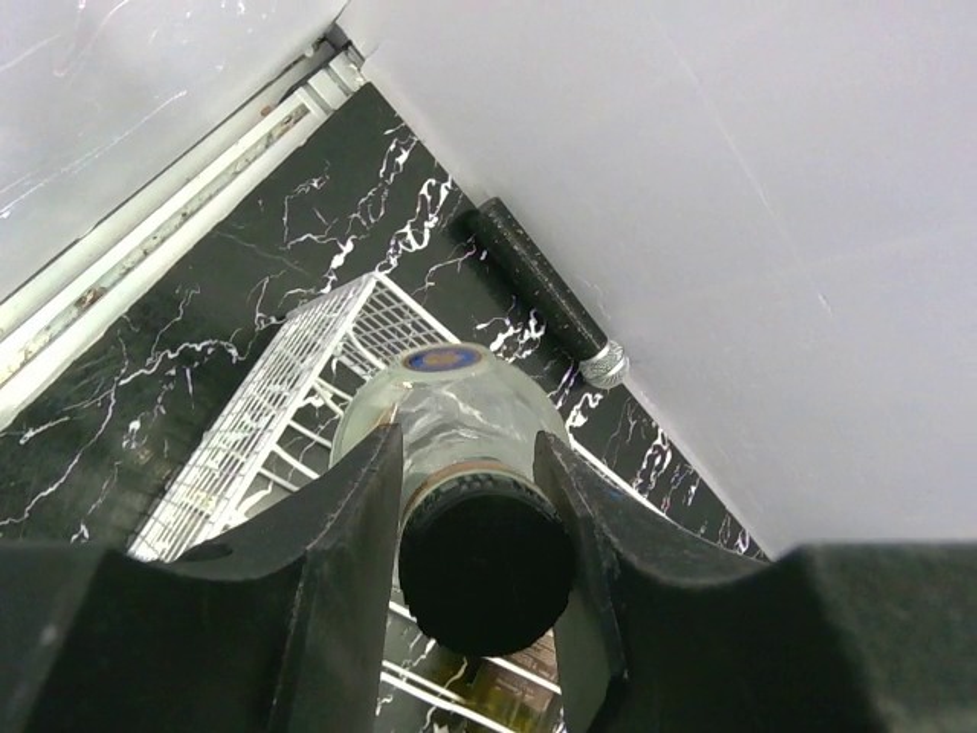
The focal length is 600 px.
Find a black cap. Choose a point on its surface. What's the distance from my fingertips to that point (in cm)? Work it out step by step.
Where the fingertips would meet: at (469, 444), depth ≈ 14.9 cm
Black cap: at (486, 550), depth ≈ 10.0 cm
Ahead = object depth − fingertip depth = 10.0 − 14.9 = -4.9 cm
Right of the fingertips ≈ 0.3 cm
Down from the fingertips ≈ 1.2 cm
Total distance = √(ahead² + right² + down²) = √((-4.9)² + 0.3² + 1.2²) = 5.1 cm
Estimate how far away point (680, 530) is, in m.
0.086
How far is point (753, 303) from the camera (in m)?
0.531
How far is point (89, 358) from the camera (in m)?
0.377
